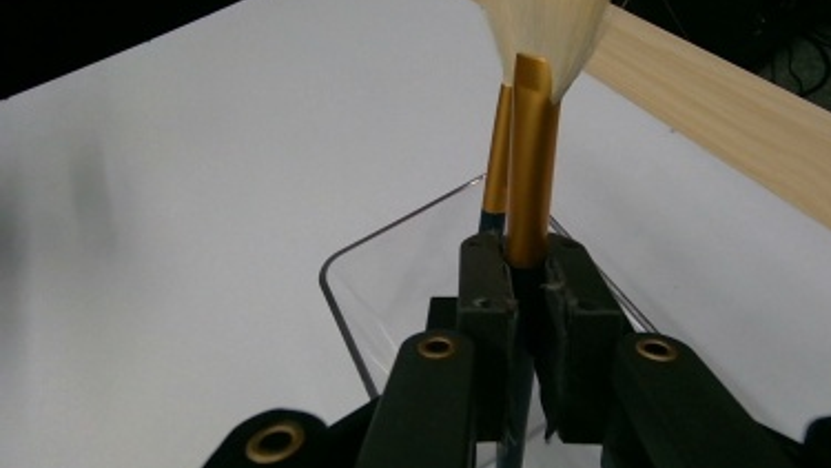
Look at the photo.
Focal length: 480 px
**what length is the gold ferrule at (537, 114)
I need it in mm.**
38 mm.

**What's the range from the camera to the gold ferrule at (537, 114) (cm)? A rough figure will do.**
8 cm.

